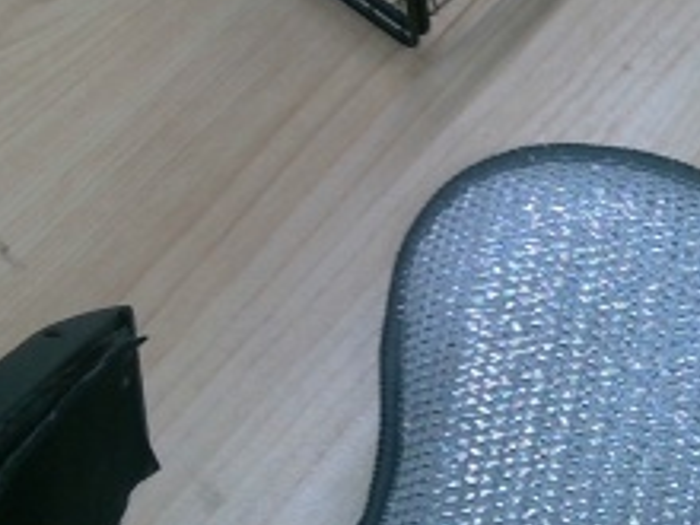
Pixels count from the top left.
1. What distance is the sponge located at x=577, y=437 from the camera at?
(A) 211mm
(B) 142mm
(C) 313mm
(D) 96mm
B
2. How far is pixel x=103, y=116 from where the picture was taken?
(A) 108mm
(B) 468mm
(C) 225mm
C
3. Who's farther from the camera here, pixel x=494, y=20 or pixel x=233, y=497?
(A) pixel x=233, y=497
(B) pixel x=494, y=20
B
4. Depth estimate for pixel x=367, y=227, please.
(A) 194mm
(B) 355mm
A
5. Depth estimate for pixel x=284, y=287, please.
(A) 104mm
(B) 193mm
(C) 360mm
B
